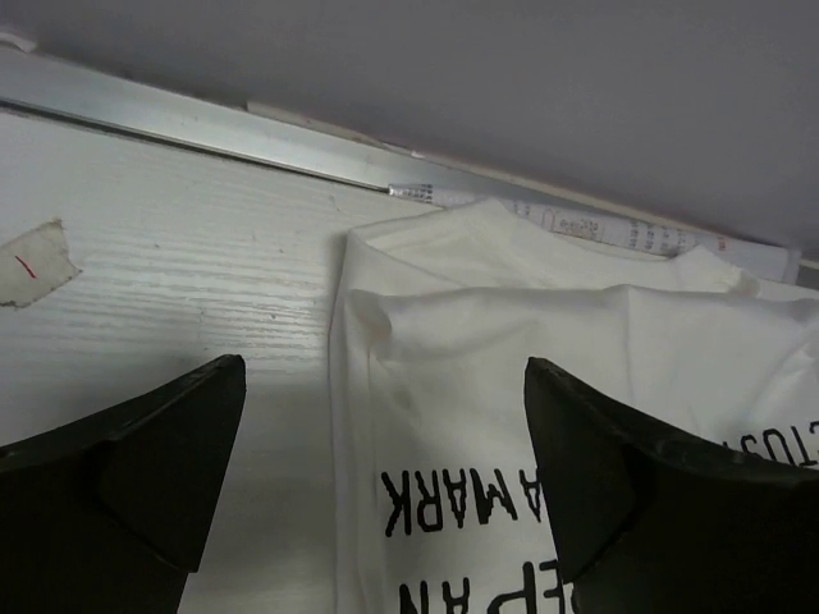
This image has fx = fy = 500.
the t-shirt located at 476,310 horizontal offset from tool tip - 1.6 in to the right.
